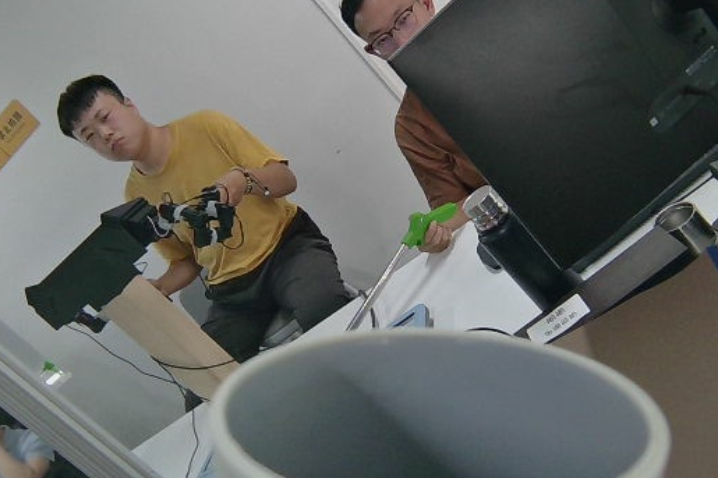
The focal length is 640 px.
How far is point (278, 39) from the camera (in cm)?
255.3
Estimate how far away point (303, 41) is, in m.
2.544
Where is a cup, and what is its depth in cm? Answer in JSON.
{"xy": [399, 442], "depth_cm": 15.8}
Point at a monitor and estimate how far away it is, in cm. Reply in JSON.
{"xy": [569, 67], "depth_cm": 66.8}
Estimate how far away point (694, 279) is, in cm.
62.2
